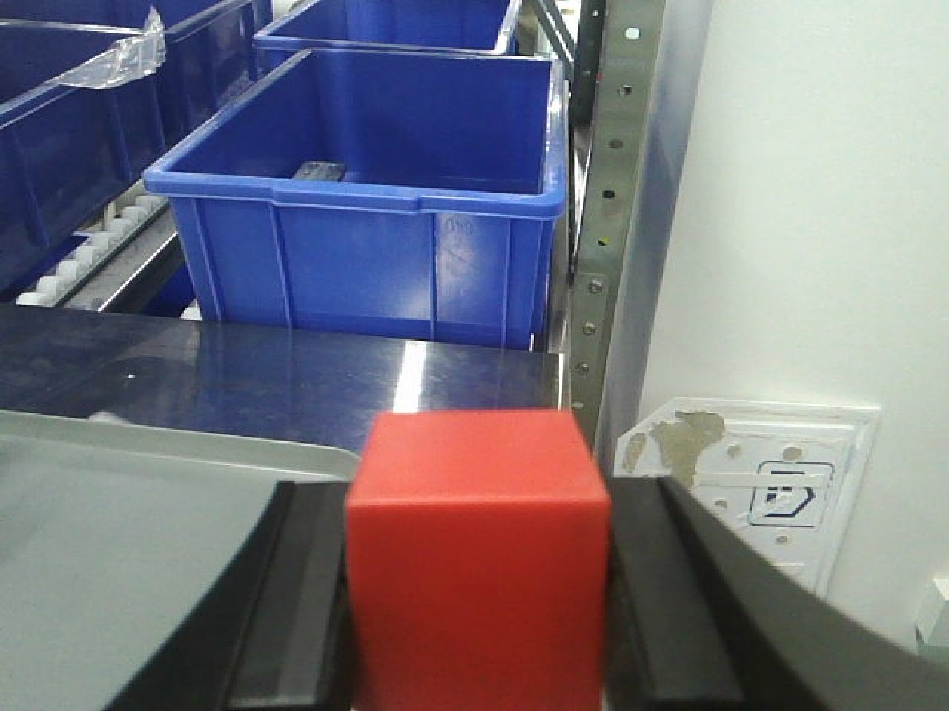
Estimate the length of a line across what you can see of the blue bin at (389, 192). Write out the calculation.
Actual span ≈ 34.1 cm
Endpoints: (145, 174), (562, 206)
Apparent span = sqrt((562 - 145)^2 + (206 - 174)^2) = 418 px
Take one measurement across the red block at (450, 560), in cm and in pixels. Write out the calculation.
Actual span ≈ 3.2 cm
Endpoints: (347, 560), (605, 560)
Apparent span = 605 - 347 = 258 px
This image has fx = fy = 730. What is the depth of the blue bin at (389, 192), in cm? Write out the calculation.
Depth = focal length * actual span / apparent span = 730 * 34.1 / 418 = 59.6 cm
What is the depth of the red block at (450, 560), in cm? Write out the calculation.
Depth = focal length * actual span / apparent span = 730 * 3.2 / 258 = 9.1 cm
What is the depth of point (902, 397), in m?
0.860
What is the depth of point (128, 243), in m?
0.871
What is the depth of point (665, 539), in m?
0.095
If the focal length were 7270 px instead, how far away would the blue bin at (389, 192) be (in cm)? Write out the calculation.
Depth = focal length * actual span / apparent span = 7270 * 34.1 / 418 = 593.1 cm
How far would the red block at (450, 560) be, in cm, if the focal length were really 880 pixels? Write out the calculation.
Depth = focal length * actual span / apparent span = 880 * 3.2 / 258 = 10.9 cm
